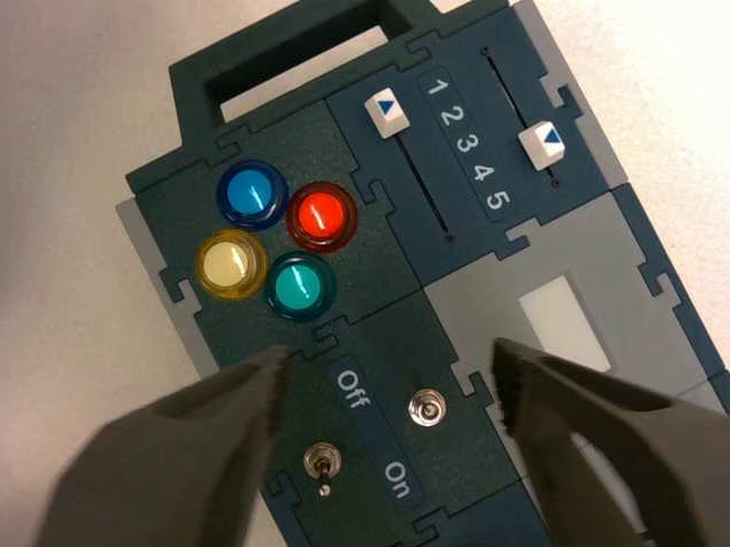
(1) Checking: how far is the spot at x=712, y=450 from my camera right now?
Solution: 2.7 in.
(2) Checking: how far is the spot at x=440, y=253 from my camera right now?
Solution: 8.8 in.
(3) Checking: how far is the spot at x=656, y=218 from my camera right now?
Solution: 11.7 in.
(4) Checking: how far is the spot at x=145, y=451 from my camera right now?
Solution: 2.7 in.
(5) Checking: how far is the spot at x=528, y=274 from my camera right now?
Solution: 8.8 in.
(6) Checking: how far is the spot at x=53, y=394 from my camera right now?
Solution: 12.0 in.
